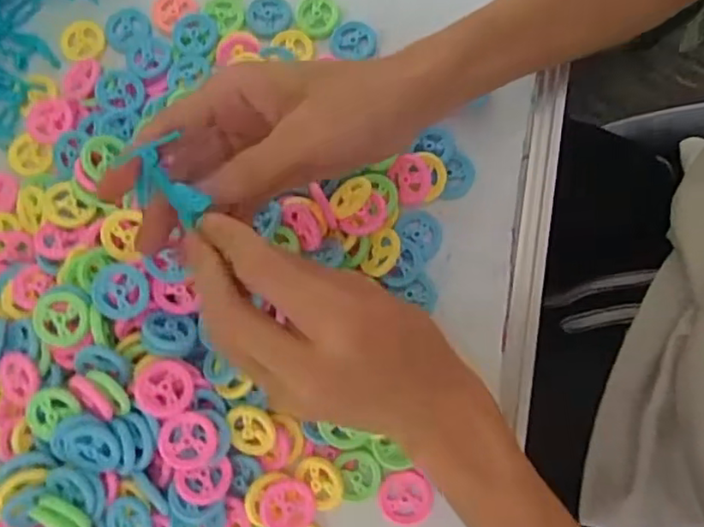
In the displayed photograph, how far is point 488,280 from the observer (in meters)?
0.370

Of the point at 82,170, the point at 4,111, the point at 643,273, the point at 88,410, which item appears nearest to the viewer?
the point at 88,410

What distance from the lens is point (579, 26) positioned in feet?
1.079

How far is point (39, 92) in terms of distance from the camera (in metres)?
0.407

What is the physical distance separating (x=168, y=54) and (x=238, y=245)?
0.699 ft

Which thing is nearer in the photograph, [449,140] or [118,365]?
[118,365]

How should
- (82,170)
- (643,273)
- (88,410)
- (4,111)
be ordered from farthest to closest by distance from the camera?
(643,273), (4,111), (82,170), (88,410)

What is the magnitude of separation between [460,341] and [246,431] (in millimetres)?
133

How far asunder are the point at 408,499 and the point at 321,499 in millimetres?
49

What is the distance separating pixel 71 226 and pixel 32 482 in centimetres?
14.5

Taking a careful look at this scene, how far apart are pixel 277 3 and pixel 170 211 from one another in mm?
204

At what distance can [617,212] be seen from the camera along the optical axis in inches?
19.75

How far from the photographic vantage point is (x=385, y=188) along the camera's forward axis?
375 mm

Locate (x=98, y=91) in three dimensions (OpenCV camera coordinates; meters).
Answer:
(-0.160, -0.109, 0.394)

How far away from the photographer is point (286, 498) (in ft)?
1.104

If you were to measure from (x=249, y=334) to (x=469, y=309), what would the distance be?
172mm

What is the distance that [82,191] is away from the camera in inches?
14.56

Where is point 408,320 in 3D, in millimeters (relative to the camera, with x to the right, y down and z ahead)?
(25, 25, 266)

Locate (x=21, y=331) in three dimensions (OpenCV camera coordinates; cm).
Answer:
(-18.7, 3.9, 35.2)

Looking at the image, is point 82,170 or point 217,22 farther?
point 217,22

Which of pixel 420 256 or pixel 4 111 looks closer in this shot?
pixel 420 256

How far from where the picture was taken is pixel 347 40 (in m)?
0.403

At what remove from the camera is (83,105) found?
39.7 centimetres
